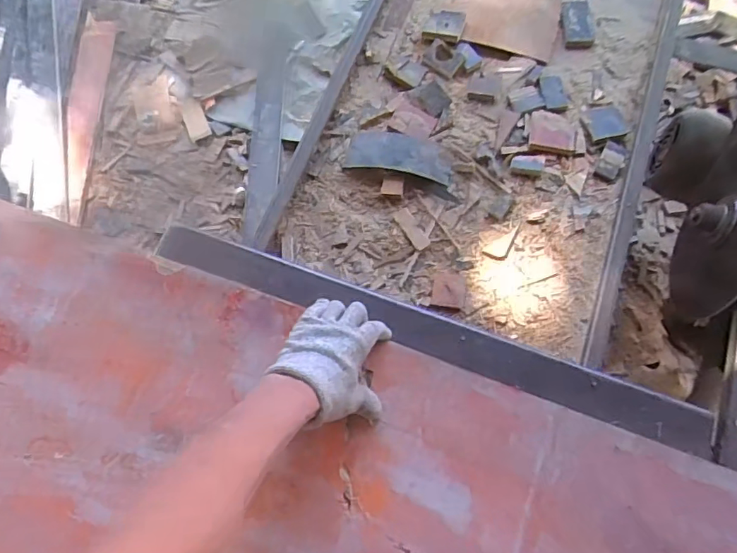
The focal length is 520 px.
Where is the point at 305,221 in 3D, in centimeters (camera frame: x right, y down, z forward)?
(-9.4, -8.2, 76.9)

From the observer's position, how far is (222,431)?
0.40m

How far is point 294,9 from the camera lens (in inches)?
63.28

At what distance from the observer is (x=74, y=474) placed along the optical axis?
0.60 meters

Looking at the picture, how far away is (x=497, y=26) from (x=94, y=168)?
3.897ft

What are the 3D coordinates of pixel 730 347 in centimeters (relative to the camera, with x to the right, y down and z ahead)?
(44.7, 8.8, 64.7)

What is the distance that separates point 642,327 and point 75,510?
115.2 centimetres

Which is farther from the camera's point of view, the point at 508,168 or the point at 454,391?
the point at 508,168

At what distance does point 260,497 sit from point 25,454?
0.29 meters

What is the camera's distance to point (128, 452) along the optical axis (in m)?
0.60

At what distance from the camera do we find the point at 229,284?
0.65 metres

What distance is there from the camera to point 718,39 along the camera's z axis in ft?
4.10

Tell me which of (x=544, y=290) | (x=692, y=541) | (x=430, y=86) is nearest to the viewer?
(x=692, y=541)

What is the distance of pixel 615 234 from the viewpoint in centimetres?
72.1

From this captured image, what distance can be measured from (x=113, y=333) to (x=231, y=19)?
137.7cm

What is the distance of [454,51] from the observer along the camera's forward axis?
2.762ft

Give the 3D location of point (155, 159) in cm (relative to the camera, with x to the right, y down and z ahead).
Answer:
(-61.5, -33.7, 148.8)

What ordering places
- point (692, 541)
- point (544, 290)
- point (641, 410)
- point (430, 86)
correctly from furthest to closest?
point (430, 86) > point (544, 290) > point (641, 410) > point (692, 541)

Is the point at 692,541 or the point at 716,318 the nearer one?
the point at 692,541

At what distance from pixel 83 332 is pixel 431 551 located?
486 mm

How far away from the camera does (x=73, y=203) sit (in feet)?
4.75

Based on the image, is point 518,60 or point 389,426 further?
point 518,60

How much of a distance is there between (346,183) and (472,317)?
27.5 centimetres
